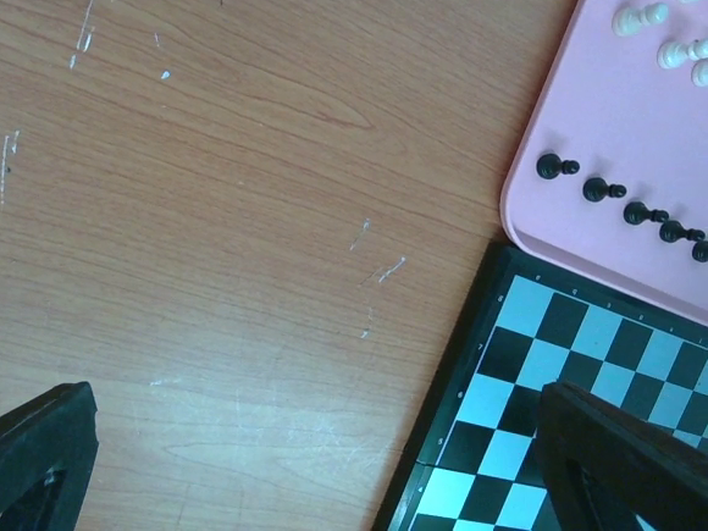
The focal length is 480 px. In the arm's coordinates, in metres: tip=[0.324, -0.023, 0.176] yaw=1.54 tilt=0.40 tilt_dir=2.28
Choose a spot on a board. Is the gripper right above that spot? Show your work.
Board: at (538, 324)
Going straight down, the gripper lands at: (222, 257)
Error right in the image ≈ 0.191 m
Error up in the image ≈ -0.051 m
Image right, in the arm's axes = (cos(yaw), sin(yaw)) = (cos(1.54), sin(1.54)) = (0.031, 1.000)
Image up, in the arm's axes = (-sin(yaw), cos(yaw)) = (-1.000, 0.031)
Move = error right × image right + error up × image up = 0.191 × (0.031, 1.000) + (-0.051) × (-1.000, 0.031) = (0.057, 0.189) m
Target = tip + move = (0.324, -0.023) + (0.057, 0.189) = (0.381, 0.166) m
Length of the move = √(0.057² + 0.189²) = 0.197 m
Lined up (within 0.02 m)? 0.197 ≥ 0.02, so no
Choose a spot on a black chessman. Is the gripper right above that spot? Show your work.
Black chessman: at (552, 165)
Going straight down, the gripper lands at: (222, 257)
Error right in the image ≈ 0.196 m
Error up in the image ≈ 0.046 m
Image right, in the arm's axes = (cos(yaw), sin(yaw)) = (cos(1.54), sin(1.54)) = (0.031, 1.000)
Image up, in the arm's axes = (-sin(yaw), cos(yaw)) = (-1.000, 0.031)
Move = error right × image right + error up × image up = 0.196 × (0.031, 1.000) + 0.046 × (-1.000, 0.031) = (-0.040, 0.197) m
Target = tip + move = (0.324, -0.023) + (-0.040, 0.197) = (0.284, 0.174) m
Length of the move = √((-0.040)² + 0.197²) = 0.201 m
Lined up (within 0.02 m)? 0.201 ≥ 0.02, so no
